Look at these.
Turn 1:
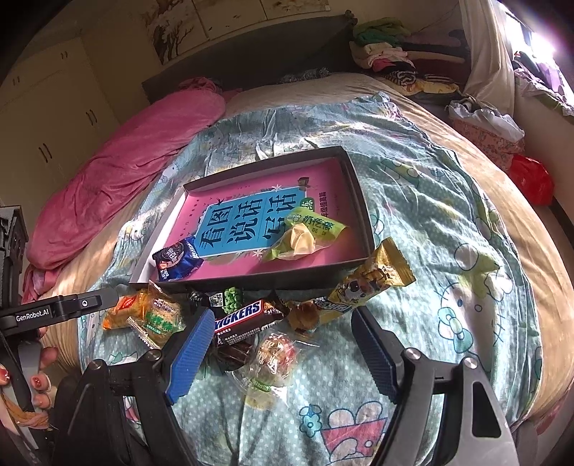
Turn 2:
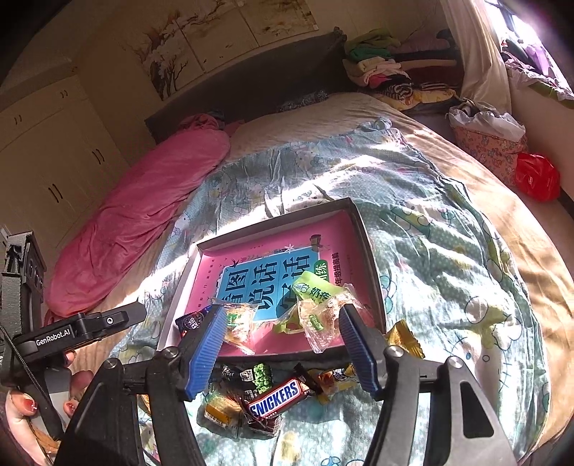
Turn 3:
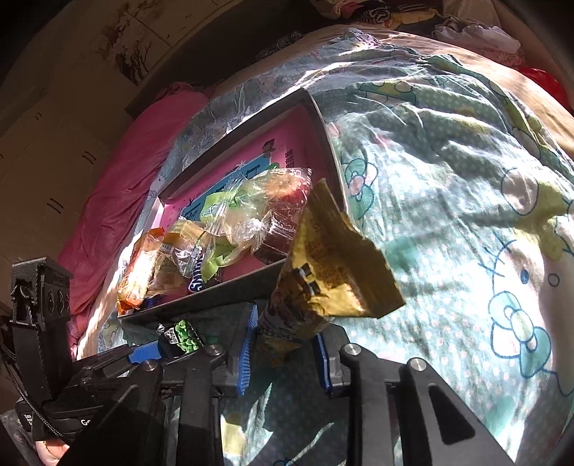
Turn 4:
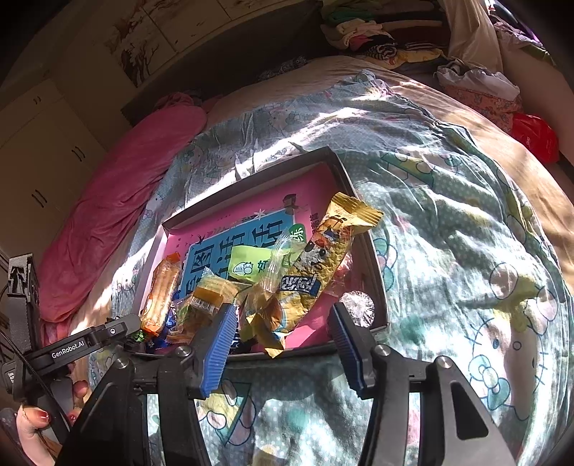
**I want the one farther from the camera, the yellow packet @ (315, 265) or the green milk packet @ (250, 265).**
green milk packet

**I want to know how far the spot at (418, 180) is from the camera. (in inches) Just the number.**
7.7

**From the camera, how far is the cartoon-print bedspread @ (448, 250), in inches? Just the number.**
6.2

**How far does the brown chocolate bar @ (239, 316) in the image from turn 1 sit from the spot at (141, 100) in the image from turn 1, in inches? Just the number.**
106.6

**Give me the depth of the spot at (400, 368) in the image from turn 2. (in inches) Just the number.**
2.4

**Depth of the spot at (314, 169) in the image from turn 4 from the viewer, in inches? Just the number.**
10.7

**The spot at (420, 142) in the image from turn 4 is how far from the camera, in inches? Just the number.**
9.5

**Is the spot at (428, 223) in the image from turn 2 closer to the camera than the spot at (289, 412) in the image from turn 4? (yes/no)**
no

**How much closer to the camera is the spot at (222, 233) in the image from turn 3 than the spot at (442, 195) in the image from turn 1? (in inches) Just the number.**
3.3

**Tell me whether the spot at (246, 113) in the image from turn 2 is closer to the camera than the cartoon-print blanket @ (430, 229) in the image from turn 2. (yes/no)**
no

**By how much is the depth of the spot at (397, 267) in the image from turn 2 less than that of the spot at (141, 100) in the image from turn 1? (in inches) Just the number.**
53.6

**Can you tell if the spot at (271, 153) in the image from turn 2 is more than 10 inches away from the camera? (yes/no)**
yes

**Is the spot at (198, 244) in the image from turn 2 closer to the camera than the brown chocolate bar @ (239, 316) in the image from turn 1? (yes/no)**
no

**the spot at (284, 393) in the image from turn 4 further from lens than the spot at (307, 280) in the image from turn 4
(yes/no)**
yes

